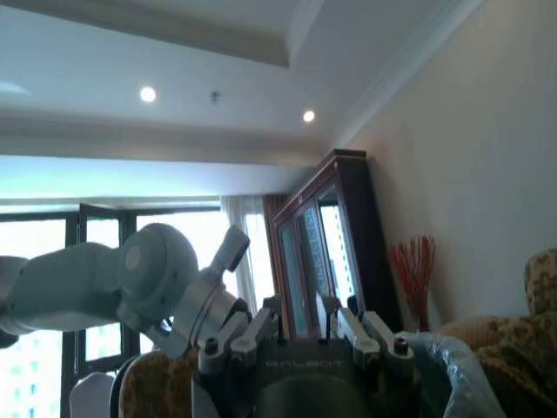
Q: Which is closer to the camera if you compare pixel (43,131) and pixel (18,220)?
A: pixel (43,131)
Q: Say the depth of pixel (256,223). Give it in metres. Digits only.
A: 4.23
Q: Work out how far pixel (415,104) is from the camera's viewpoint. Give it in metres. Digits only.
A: 2.45
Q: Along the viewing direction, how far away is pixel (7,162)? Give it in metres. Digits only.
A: 2.05
